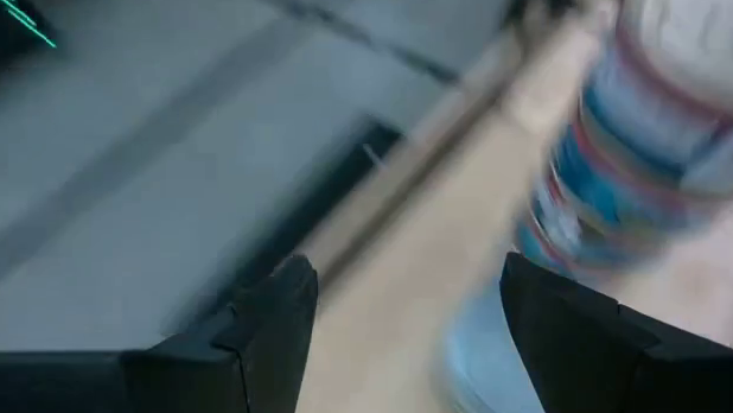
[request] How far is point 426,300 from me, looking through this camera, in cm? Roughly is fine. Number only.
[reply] 32
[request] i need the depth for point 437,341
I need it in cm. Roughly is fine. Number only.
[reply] 30
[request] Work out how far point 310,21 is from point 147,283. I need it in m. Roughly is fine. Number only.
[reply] 1.32
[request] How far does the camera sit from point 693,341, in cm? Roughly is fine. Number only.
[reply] 6
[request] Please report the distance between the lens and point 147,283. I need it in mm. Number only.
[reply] 1226
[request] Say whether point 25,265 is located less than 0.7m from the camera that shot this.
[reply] No.
